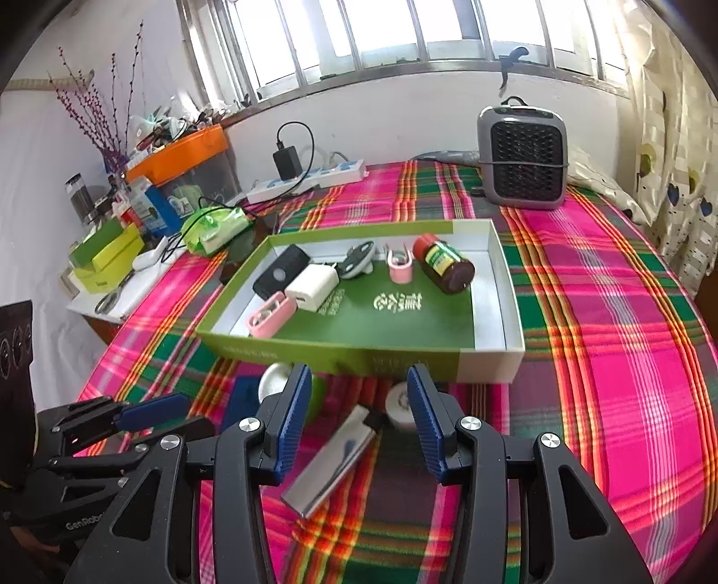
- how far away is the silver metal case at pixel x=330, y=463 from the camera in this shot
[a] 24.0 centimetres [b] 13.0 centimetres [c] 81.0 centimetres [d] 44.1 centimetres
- b
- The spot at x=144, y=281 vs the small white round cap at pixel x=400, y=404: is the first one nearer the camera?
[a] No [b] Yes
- a
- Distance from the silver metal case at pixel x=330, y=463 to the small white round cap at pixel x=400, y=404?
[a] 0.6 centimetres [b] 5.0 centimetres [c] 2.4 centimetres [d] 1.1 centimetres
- b
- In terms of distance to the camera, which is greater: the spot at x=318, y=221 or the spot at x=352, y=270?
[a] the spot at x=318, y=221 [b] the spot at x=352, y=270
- a
